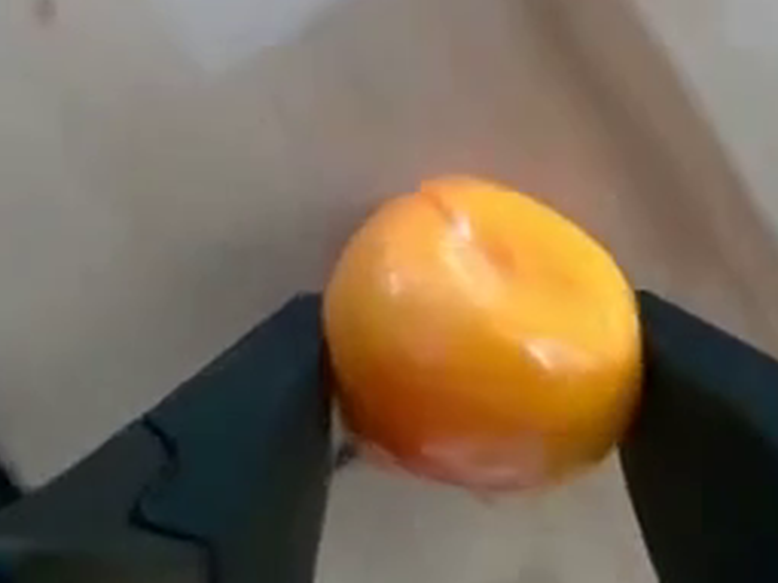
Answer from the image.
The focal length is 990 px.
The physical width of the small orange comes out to 2.8 centimetres.
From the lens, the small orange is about 8.4 centimetres away.
